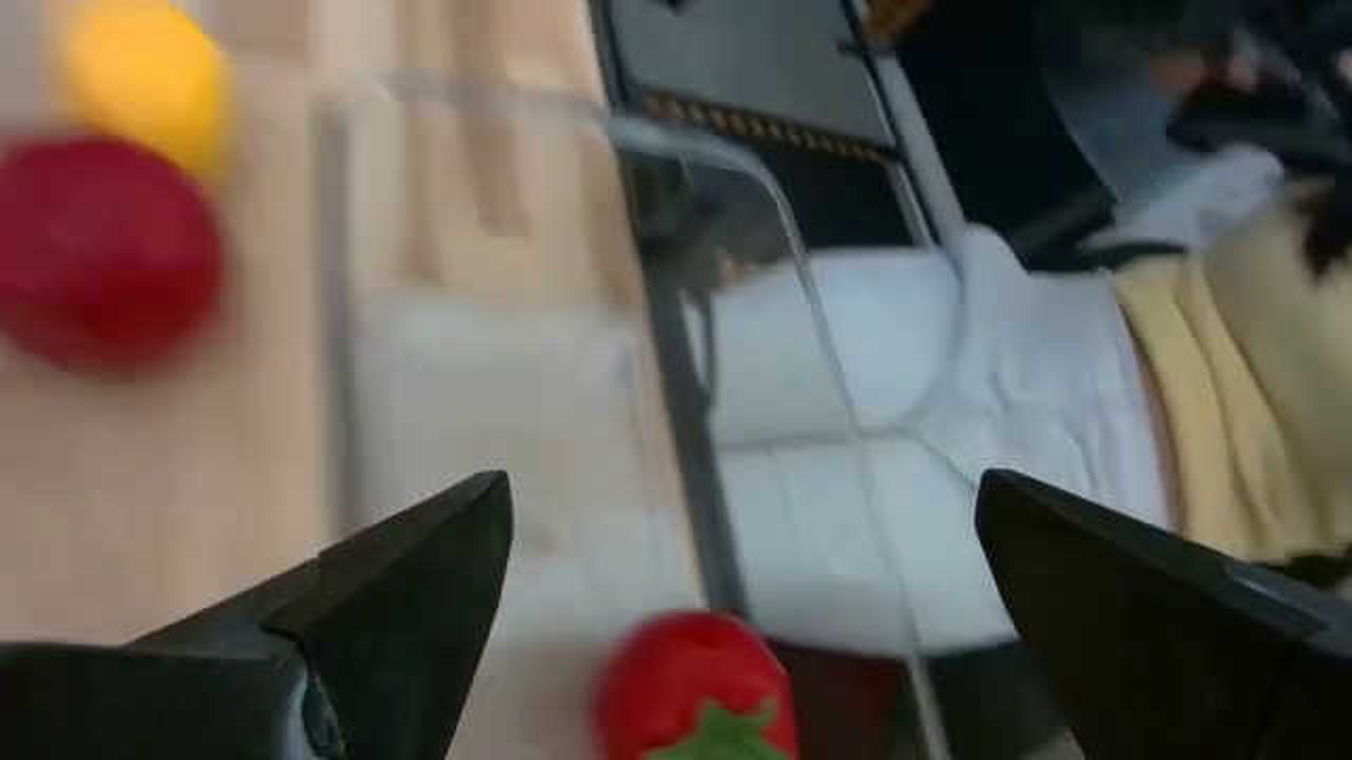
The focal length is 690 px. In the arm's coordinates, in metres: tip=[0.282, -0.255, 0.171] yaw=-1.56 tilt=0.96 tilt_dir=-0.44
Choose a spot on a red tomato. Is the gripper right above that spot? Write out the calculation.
Red tomato: pixel (110, 235)
Where the gripper would land: (457, 635)
Error right in the image ≈ -0.119 m
Error up in the image ≈ 0.084 m
Image right, in the arm's axes = (cos(yaw), sin(yaw)) = (cos(-1.56), sin(-1.56)) = (0.011, -1.000)
Image up, in the arm's axes = (-sin(yaw), cos(yaw)) = (1.000, 0.011)
Move = error right * image right + error up * image up = -0.119 * (0.011, -1.000) + 0.084 * (1.000, 0.011) = (0.083, 0.120) m
Target = tip + move = (0.282, -0.255) + (0.083, 0.120) = (0.365, -0.135) m
Distance to move = sqrt(0.083^2 + 0.120^2) = 0.146 m
Lined up (within 0.02 m)? 0.146 >= 0.02, so no
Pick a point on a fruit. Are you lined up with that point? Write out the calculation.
Fruit: pixel (142, 72)
Where the gripper would land: (457, 635)
Error right in the image ≈ -0.133 m
Error up in the image ≈ 0.151 m
Image right, in the arm's axes = (cos(yaw), sin(yaw)) = (cos(-1.56), sin(-1.56)) = (0.011, -1.000)
Image up, in the arm's axes = (-sin(yaw), cos(yaw)) = (1.000, 0.011)
Move = error right * image right + error up * image up = -0.133 * (0.011, -1.000) + 0.151 * (1.000, 0.011) = (0.150, 0.135) m
Target = tip + move = (0.282, -0.255) + (0.150, 0.135) = (0.432, -0.120) m
Distance to move = sqrt(0.150^2 + 0.135^2) = 0.202 m
Lined up (within 0.02 m)? 0.202 >= 0.02, so no
